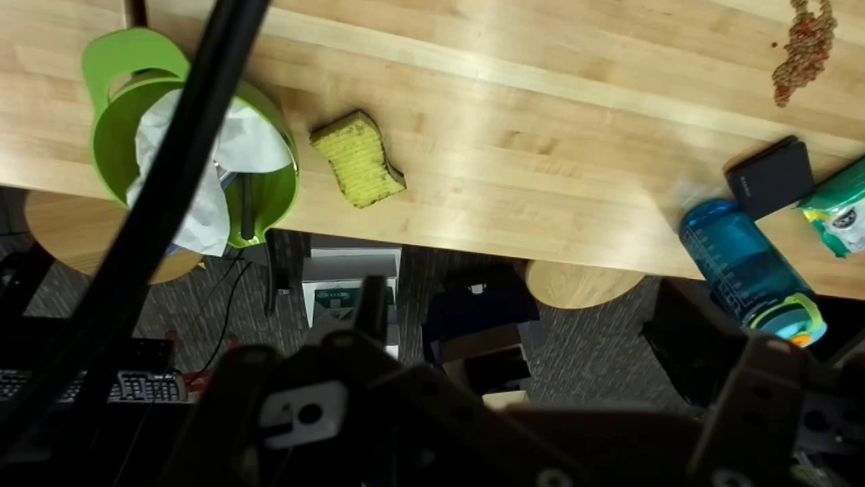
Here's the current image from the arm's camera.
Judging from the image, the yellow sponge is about 10.6 centimeters long.
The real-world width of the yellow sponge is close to 6.4 centimeters.
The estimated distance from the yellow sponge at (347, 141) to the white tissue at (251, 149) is 10.1 centimeters.
